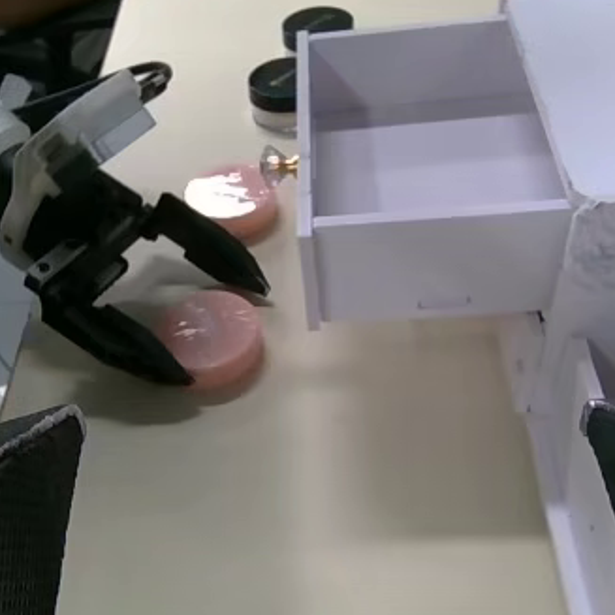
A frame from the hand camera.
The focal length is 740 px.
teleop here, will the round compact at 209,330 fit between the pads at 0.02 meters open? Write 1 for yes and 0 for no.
0

